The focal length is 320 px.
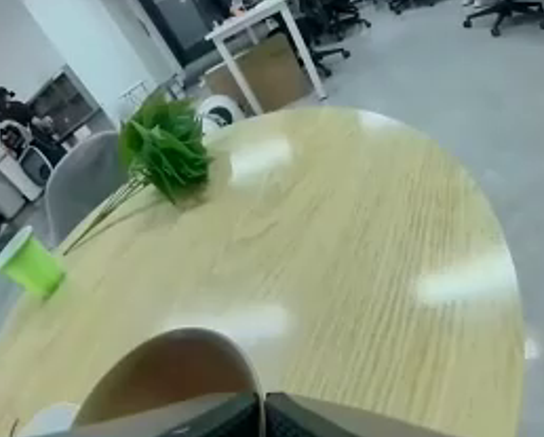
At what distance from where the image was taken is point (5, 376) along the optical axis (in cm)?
28.2

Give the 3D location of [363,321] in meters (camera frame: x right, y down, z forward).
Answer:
(0.049, 0.055, 0.161)

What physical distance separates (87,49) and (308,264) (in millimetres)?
4407

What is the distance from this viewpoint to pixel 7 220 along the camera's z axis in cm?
390.7

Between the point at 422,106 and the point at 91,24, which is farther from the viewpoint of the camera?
the point at 91,24

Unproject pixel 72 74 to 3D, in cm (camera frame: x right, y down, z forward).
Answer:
(-220.9, -163.1, 304.9)

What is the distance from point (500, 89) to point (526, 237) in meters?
1.05

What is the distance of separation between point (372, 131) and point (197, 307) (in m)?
0.22

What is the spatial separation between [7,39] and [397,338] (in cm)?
453.1

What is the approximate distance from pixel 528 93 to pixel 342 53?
71.65 inches

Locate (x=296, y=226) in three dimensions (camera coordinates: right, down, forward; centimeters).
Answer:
(1.8, 0.6, 24.0)

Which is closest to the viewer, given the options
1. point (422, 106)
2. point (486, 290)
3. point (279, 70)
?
point (486, 290)

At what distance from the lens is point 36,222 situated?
3166mm

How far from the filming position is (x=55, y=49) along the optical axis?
2.88 meters

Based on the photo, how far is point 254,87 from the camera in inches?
94.35

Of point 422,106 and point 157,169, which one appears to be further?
point 422,106

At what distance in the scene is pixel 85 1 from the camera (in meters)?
3.46

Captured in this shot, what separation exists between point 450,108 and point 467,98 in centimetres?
13.4

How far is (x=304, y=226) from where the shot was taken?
0.24m

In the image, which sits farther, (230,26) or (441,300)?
(230,26)

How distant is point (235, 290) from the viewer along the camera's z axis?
0.22 m

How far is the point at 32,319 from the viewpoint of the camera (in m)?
0.34

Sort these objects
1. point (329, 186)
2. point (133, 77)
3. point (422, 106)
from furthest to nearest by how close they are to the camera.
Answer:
point (133, 77)
point (422, 106)
point (329, 186)
